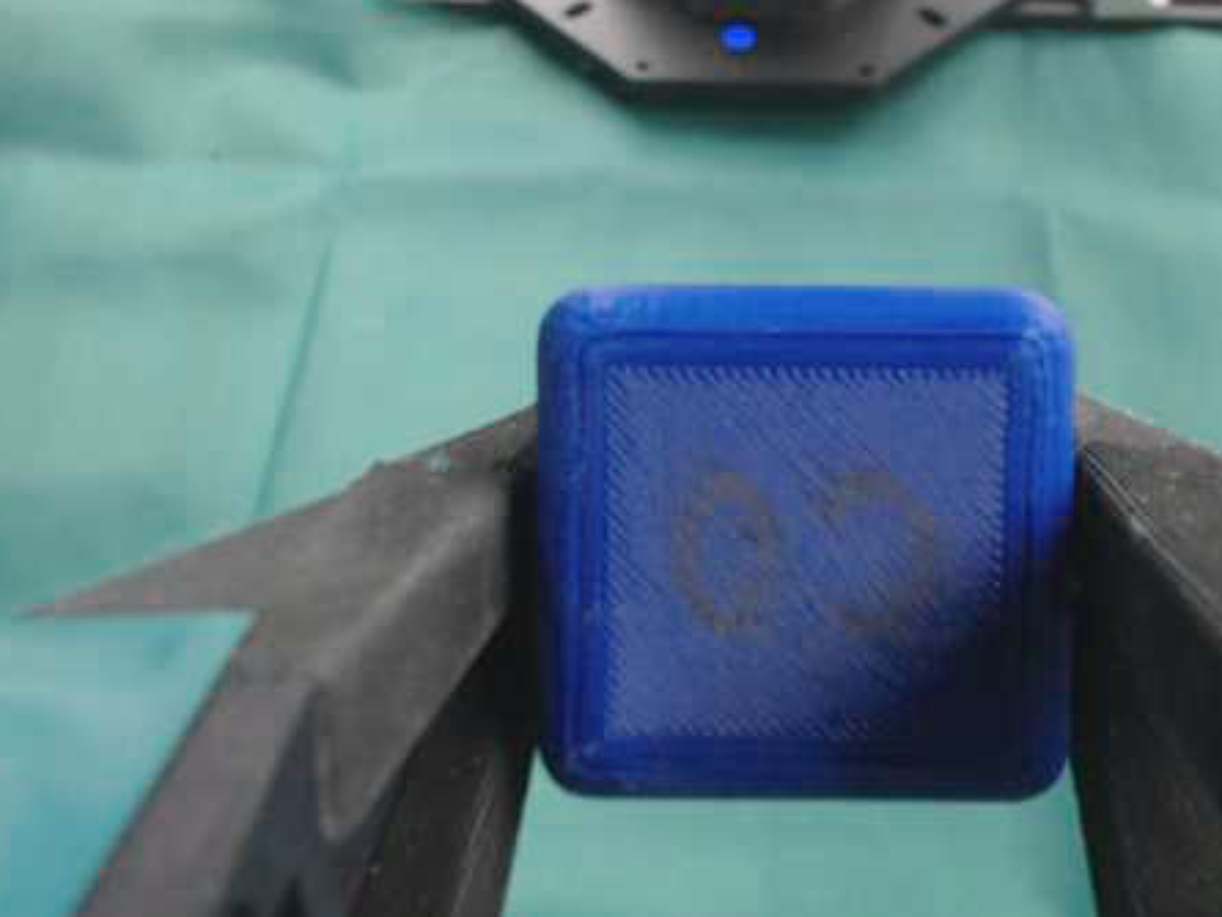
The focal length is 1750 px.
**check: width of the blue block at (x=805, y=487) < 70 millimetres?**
yes

